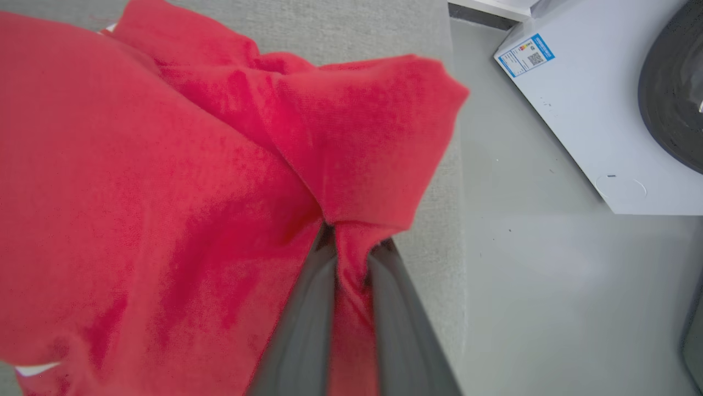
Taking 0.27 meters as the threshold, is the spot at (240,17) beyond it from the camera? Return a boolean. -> false
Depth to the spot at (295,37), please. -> Looks like 0.162 meters.
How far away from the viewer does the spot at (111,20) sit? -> The depth is 0.129 meters.
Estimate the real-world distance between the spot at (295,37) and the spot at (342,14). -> About 0.039 meters apart.
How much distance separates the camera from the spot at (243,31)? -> Roughly 0.151 meters from the viewpoint.
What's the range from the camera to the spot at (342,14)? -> I'd estimate 0.175 meters.
